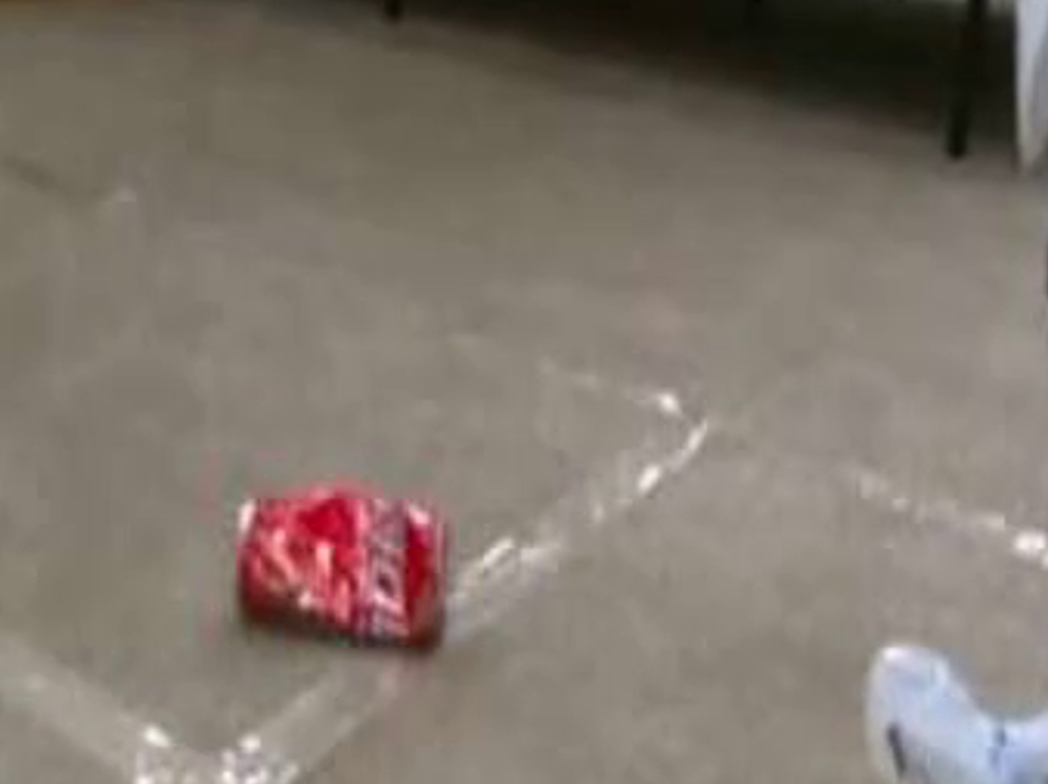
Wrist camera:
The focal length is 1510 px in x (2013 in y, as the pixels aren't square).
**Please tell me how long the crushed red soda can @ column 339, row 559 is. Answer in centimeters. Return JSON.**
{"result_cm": 13.2}

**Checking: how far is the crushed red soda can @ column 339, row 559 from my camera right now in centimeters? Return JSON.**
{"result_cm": 95.3}

